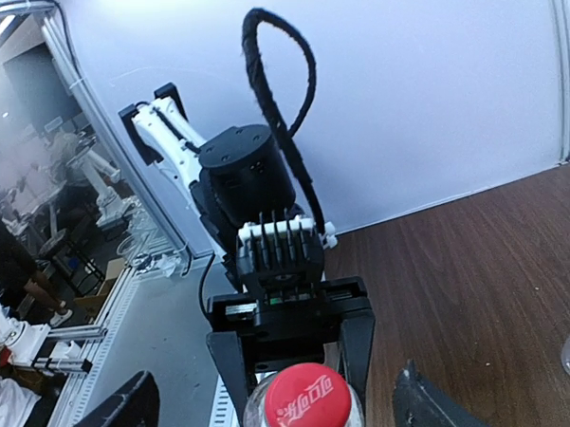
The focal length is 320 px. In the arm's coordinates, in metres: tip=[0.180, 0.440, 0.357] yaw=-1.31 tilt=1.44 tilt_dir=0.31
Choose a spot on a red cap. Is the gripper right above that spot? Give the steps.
Red cap: at (307, 399)
Where the gripper would land: (279, 396)
Gap right in the picture ≈ 0.008 m
Gap up in the picture ≈ -0.002 m
Picture right, in the arm's axes = (cos(yaw), sin(yaw)) = (cos(-1.31), sin(-1.31)) = (0.258, -0.966)
Picture up, in the arm's axes = (-sin(yaw), cos(yaw)) = (0.966, 0.258)
Move = gap right × picture right + gap up × picture up = 0.008 × (0.258, -0.966) + (-0.002) × (0.966, 0.258) = (0.000, -0.008) m
New position = tip + move = (0.180, 0.440) + (0.000, -0.008) = (0.180, 0.432) m
Length of the move = √(0.000² + (-0.008)²) = 0.008 m
Lined up (within 0.02 m)? 0.008 < 0.02, so yes
